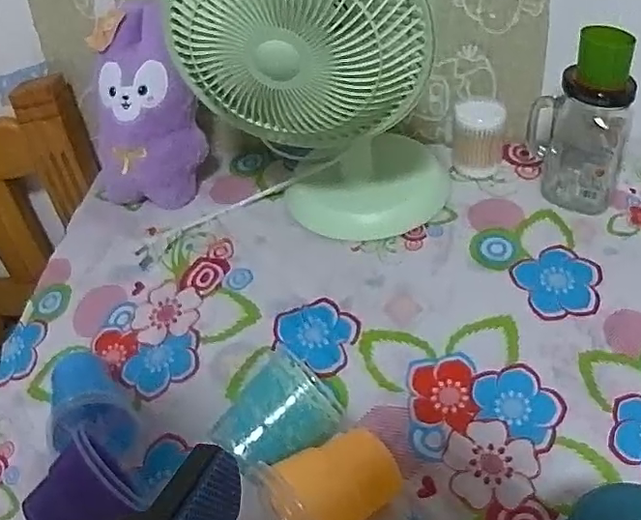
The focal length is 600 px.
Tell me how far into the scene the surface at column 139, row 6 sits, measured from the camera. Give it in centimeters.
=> 60.2 cm.
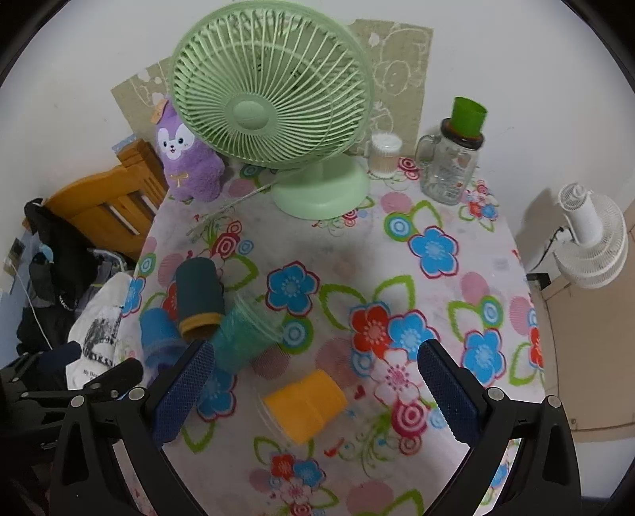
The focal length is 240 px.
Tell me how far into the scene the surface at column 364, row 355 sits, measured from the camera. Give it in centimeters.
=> 28.6 cm.
